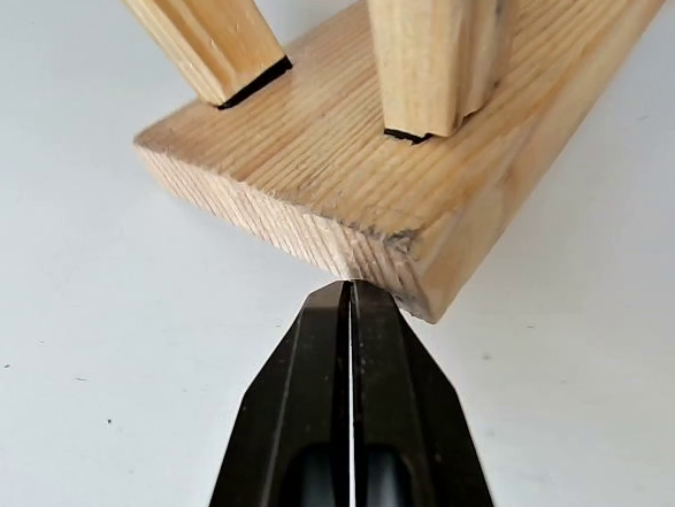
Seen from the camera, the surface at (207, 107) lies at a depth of 0.155 metres.
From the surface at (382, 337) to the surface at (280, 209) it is 0.054 metres.
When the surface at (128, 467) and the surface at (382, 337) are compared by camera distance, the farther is the surface at (128, 467).
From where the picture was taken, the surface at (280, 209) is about 0.105 metres away.
